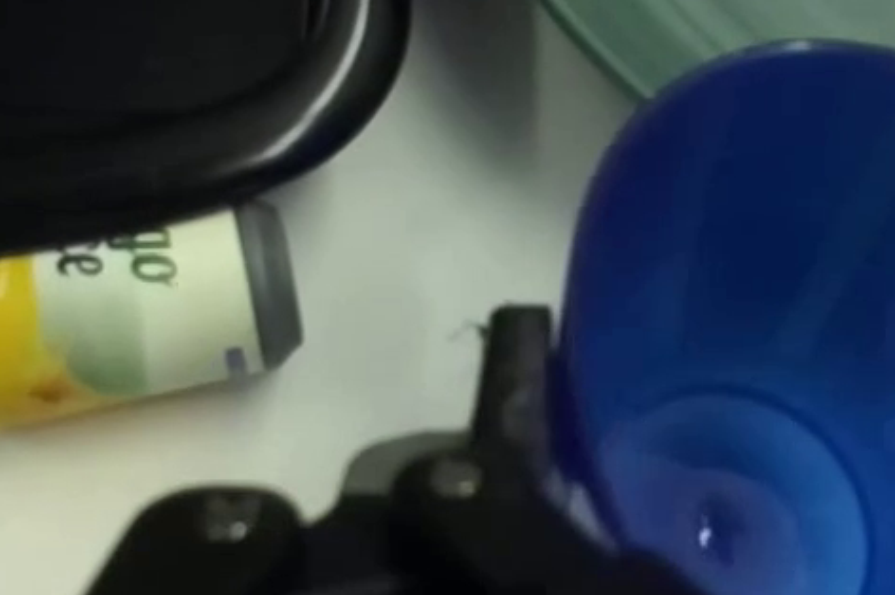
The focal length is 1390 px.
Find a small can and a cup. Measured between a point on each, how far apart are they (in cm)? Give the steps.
Small can: pixel (109, 323), depth ≈ 20.3 cm
Cup: pixel (886, 268), depth ≈ 18.4 cm
Difference in the image plane ≈ 10.9 cm
Depth difference = 20.3 - 18.4 = 1.9 cm
Straight-line distance = √(difference in the image plane² + depth difference²) = √(10.9² + 1.9²) = 11.1 cm
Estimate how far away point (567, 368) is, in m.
0.144
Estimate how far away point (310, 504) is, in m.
0.225
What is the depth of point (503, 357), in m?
0.144
